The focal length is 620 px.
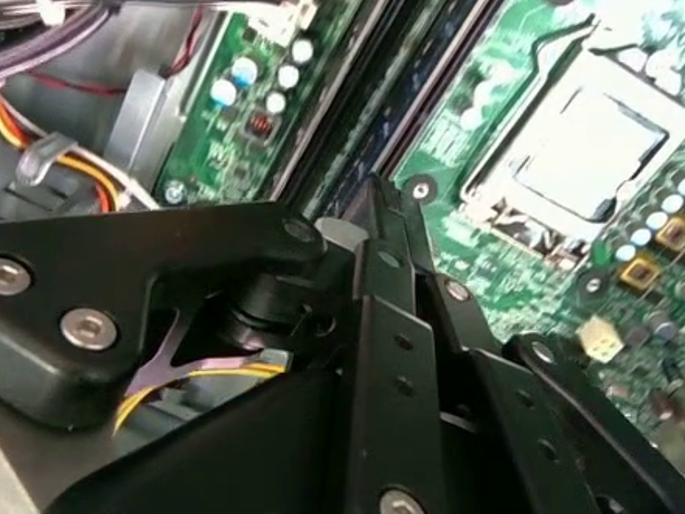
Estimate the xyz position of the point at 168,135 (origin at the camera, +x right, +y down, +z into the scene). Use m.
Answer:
(-0.060, -0.042, 0.213)

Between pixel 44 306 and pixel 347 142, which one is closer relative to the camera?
pixel 44 306

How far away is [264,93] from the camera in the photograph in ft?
0.62

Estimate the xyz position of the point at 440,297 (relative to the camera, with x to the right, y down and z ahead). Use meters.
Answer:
(0.019, 0.008, 0.122)

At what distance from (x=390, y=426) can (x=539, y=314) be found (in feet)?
0.58

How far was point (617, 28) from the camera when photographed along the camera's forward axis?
0.596 ft

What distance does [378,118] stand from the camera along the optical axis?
0.639 feet

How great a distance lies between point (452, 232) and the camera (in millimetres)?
219

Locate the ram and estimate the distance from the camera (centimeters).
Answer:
(424,28), 18.0 centimeters

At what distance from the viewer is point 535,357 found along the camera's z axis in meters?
0.12

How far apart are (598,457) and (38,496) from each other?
84 mm

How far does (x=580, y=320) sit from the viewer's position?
23.6 centimetres

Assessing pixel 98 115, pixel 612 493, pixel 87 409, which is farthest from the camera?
pixel 98 115

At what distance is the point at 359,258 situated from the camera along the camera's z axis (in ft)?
0.38

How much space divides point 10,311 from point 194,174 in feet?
0.49

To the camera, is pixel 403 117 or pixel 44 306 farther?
pixel 403 117

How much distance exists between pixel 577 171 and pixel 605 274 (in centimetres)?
4.6

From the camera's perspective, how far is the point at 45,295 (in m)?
0.07
